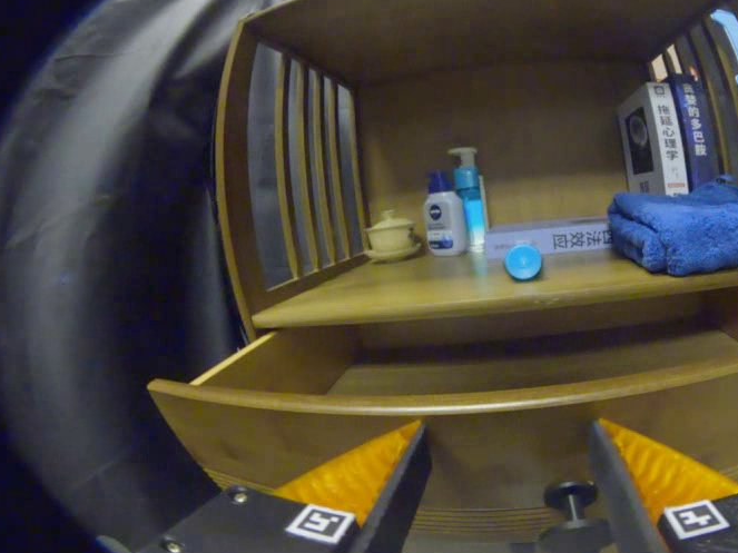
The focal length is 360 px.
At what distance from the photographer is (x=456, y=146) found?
1.834ft

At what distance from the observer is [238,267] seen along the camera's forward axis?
1.137 ft

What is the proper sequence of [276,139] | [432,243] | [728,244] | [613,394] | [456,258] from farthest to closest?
1. [432,243]
2. [456,258]
3. [276,139]
4. [728,244]
5. [613,394]

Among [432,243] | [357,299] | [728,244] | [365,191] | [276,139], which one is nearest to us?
[728,244]

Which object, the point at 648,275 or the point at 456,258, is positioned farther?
the point at 456,258

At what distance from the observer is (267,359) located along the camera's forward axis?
1.055 ft

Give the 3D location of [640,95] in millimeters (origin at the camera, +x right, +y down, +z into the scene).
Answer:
(318, -288, 321)

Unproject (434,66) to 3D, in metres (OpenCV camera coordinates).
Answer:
(0.069, -0.401, 0.511)

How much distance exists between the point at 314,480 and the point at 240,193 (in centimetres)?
32.2

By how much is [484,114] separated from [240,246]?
44.5 centimetres

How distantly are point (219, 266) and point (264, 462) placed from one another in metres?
0.628

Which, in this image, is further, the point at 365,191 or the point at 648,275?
the point at 365,191

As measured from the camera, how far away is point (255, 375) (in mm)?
301

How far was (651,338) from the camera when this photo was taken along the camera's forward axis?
319 mm

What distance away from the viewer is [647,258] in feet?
0.703

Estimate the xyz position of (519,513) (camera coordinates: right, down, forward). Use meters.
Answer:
(0.061, 0.138, 0.136)

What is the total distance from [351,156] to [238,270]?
0.352 m

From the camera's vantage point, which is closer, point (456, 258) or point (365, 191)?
point (456, 258)

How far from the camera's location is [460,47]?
43.4 cm

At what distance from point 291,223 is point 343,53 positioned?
0.974 ft

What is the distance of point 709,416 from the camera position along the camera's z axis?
94 mm

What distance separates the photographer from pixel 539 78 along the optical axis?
0.480 m

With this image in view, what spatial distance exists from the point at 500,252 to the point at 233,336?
613mm
